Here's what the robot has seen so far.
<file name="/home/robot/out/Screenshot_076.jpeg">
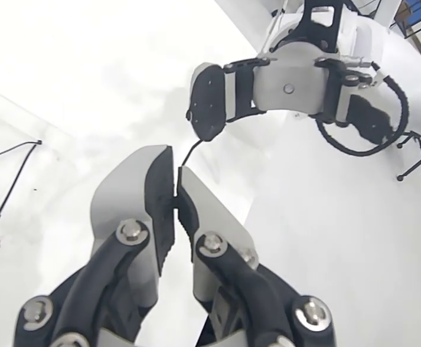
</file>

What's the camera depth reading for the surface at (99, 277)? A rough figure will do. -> approx. 73 mm
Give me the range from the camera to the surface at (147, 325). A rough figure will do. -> approx. 301 mm
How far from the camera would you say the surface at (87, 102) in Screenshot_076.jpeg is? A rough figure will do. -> approx. 326 mm
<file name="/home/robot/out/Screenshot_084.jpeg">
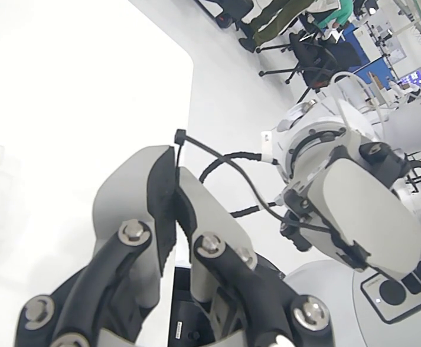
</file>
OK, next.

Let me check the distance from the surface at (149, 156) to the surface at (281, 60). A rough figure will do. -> approx. 3893 mm
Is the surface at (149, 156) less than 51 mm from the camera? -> no
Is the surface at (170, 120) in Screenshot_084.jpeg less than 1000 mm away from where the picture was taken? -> yes
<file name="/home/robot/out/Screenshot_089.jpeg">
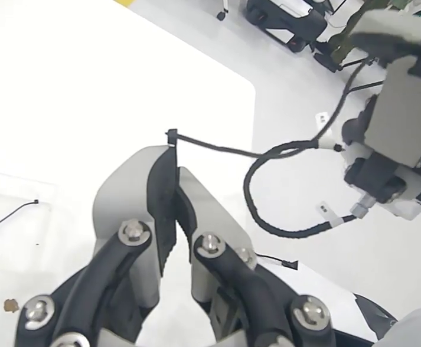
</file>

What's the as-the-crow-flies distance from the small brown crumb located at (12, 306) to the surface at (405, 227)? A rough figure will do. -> approx. 2569 mm
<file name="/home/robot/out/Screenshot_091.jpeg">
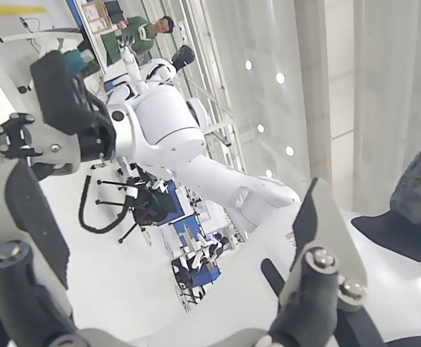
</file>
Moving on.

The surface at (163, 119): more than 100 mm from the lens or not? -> yes
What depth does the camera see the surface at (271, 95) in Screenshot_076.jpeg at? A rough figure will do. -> approx. 248 mm
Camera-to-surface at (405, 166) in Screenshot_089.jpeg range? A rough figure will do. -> approx. 124 mm
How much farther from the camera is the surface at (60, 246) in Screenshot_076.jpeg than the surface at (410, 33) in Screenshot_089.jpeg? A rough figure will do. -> 184 mm
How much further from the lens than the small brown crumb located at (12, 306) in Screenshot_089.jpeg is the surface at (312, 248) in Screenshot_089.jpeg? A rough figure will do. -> approx. 1459 mm
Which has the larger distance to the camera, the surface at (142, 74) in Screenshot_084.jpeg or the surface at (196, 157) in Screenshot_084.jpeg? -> the surface at (196, 157) in Screenshot_084.jpeg
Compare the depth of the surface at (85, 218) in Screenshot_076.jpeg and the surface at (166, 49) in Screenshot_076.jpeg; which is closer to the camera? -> the surface at (85, 218) in Screenshot_076.jpeg
